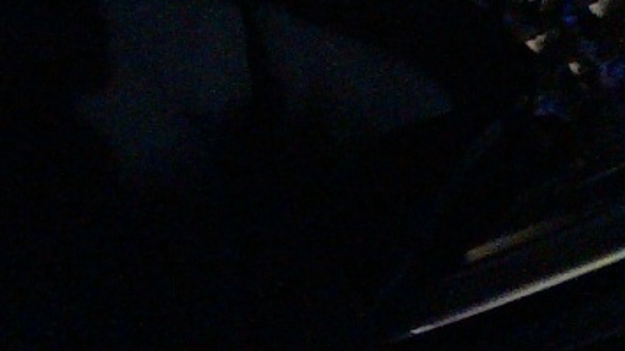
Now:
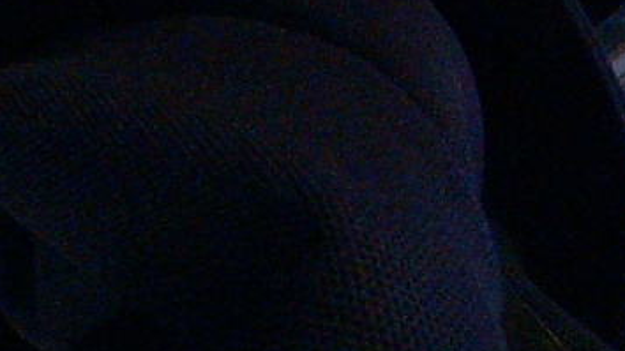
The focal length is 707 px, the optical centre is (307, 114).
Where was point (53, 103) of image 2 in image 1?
moved
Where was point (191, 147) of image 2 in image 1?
moved
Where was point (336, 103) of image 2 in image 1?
moved
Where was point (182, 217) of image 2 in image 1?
moved
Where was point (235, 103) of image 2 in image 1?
moved
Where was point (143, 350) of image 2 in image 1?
on the gripper
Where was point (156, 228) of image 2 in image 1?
moved
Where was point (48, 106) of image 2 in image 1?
moved
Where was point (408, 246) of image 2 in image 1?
on the gripper
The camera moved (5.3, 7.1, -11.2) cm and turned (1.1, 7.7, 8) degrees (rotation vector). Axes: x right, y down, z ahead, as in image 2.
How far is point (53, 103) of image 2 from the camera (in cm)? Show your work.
Same point in image 1: it moved, so can't triangulate
Depth ≈ 7.1 cm
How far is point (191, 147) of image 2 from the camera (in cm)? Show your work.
Same point in image 1: it moved, so can't triangulate
Depth ≈ 6.5 cm
